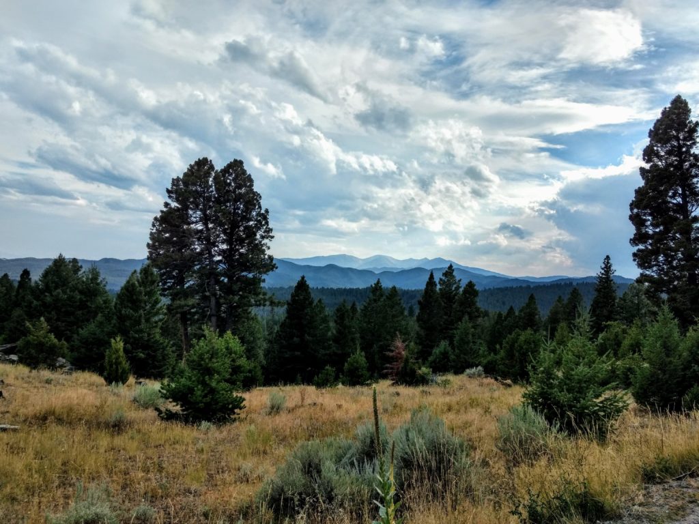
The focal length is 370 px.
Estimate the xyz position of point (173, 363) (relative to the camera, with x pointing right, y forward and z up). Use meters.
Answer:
(-11.42, 23.66, -6.56)

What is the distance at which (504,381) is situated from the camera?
2108cm

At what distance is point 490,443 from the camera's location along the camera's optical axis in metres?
6.30

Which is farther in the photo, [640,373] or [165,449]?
[640,373]

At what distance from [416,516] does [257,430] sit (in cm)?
543

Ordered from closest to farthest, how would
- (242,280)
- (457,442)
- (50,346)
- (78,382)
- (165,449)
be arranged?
(457,442) < (165,449) < (78,382) < (50,346) < (242,280)

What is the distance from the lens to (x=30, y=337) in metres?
18.0

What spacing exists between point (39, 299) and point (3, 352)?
39.6 ft

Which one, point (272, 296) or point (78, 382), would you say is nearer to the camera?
point (78, 382)

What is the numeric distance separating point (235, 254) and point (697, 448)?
23241 millimetres

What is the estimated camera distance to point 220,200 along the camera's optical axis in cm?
2392

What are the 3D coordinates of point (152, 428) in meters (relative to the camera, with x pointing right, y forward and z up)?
(-4.26, 7.91, -3.61)

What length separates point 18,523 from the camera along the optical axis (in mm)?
3990

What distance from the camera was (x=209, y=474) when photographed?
588 centimetres

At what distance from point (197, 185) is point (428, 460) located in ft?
76.2

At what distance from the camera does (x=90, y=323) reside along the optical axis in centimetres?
2528

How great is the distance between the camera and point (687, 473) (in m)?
4.01

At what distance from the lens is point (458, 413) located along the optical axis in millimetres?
9656

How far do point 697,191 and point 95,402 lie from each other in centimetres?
2803

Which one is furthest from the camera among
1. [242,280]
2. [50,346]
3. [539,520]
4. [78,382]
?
[242,280]

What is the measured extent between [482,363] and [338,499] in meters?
25.6

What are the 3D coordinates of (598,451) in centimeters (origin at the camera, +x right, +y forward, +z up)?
(323, 475, -246)

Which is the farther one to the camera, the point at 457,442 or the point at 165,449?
the point at 165,449
